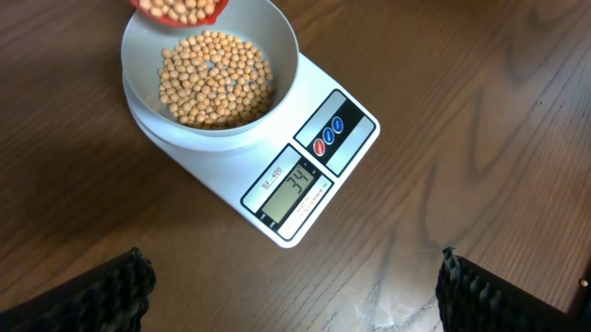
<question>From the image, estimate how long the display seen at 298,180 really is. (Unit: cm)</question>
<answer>5.1 centimetres</answer>
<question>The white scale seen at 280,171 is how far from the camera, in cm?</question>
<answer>26.2 centimetres</answer>
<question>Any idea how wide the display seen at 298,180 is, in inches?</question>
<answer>0.8 inches</answer>
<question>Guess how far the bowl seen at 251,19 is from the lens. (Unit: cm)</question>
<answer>24.3 centimetres</answer>
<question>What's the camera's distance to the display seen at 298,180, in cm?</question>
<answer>26.5 centimetres</answer>
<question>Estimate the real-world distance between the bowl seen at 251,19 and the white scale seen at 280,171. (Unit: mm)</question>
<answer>128 millimetres</answer>
